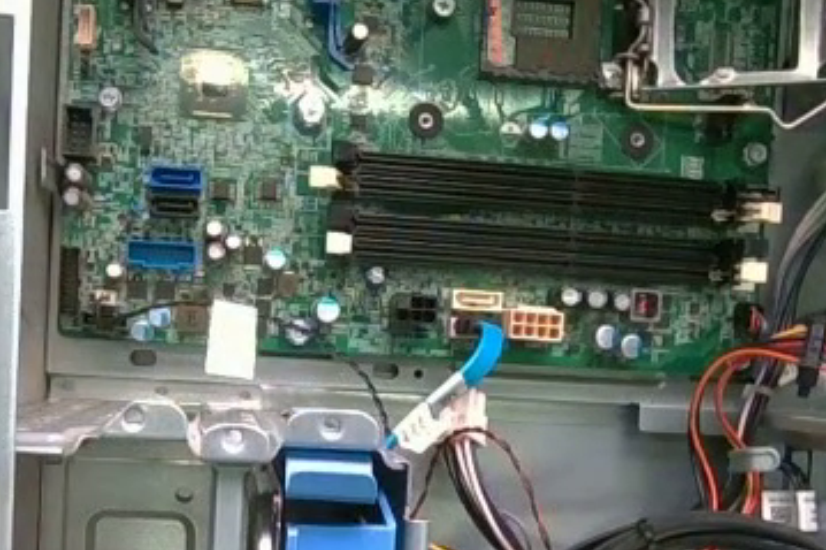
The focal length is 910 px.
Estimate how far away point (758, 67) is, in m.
0.32
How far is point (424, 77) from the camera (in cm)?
30.8
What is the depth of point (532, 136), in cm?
31.0
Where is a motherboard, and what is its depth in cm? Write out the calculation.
Pixel: (350, 123)
Edge pixels: (63, 79), (755, 109)
Size in the image = √((755 - 63)² + (109 - 79)²) = 693 px
Real size ≈ 23.1 cm
Depth = focal length · real size / size in the image = 910 · 23.1 / 693 = 30.3 cm
